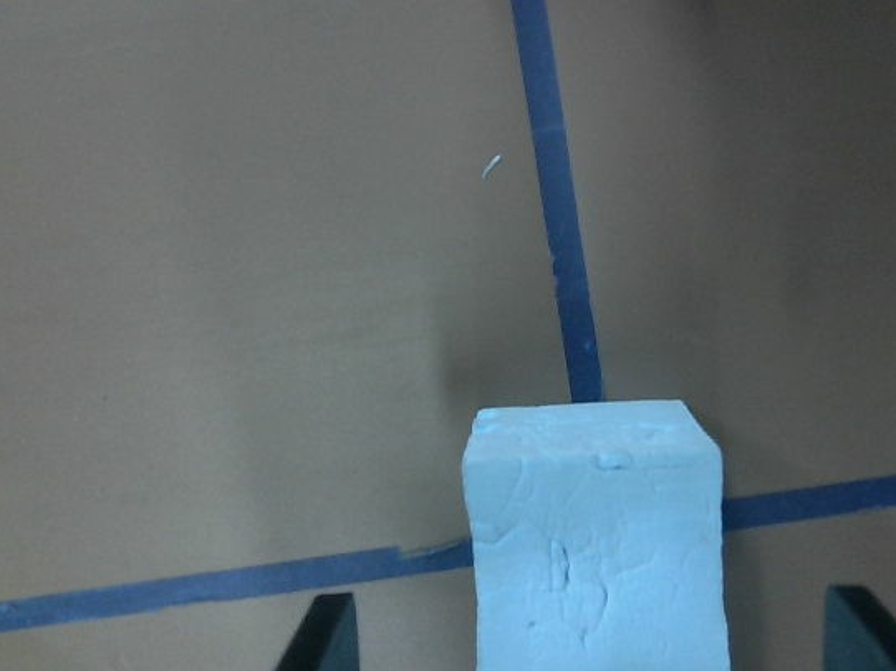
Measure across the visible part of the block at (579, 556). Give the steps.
True span ≈ 5.5 cm
Endpoints: (474, 561), (721, 550)
Span in the image = √((721 − 474)² + (561 − 550)²) = 247 px
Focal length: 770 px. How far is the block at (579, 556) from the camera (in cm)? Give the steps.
Depth = focal length × true span / span in the image = 770 × 5.5 / 247 = 17.1 cm
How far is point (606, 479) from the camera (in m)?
0.170
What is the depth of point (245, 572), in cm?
23.4
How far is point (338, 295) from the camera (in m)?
0.224
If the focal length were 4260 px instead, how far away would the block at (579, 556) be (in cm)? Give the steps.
Depth = focal length × true span / span in the image = 4260 × 5.5 / 247 = 94.9 cm
